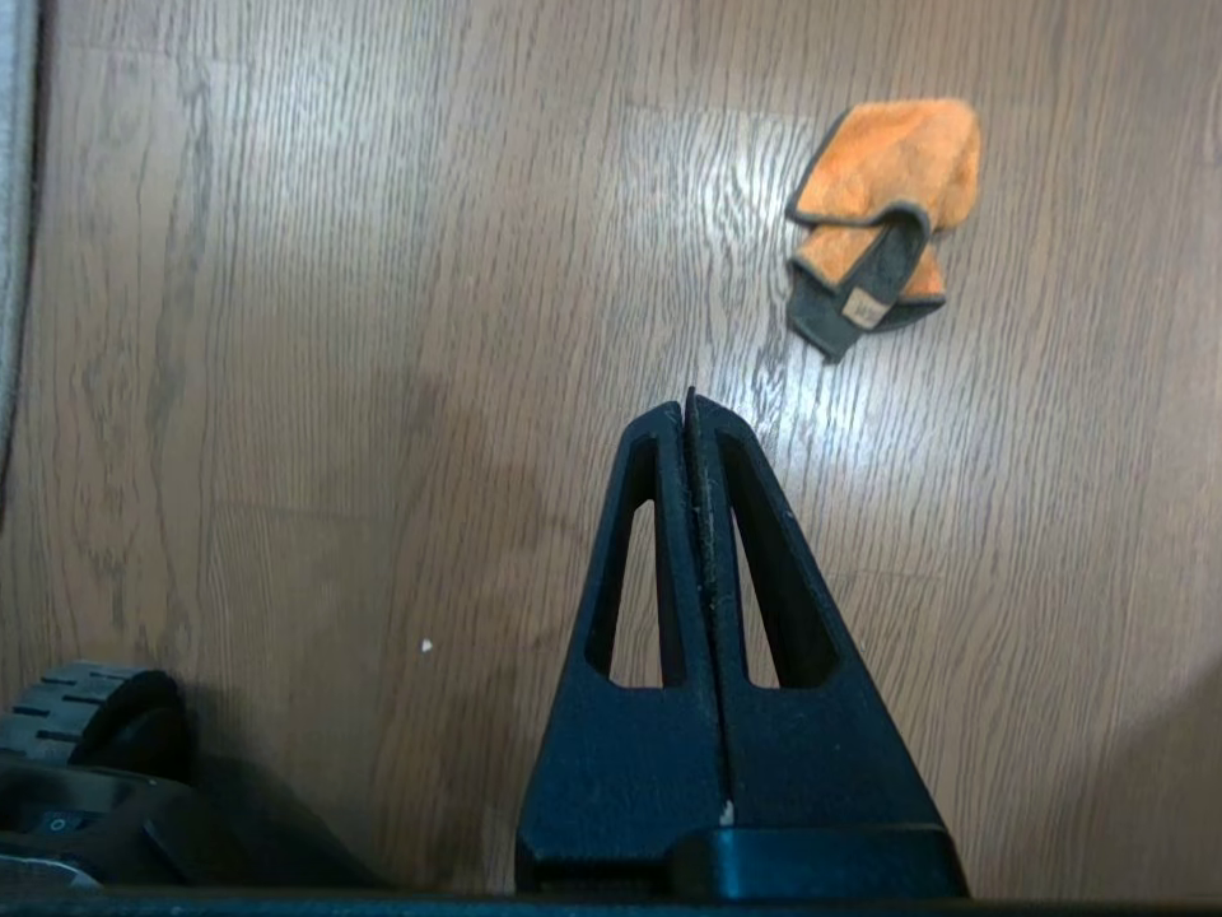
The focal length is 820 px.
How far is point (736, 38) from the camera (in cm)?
55.2
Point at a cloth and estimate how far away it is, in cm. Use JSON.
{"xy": [890, 180], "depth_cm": 52.3}
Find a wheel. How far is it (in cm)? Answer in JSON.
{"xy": [98, 717], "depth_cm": 47.1}
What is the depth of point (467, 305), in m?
0.561
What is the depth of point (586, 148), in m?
0.556
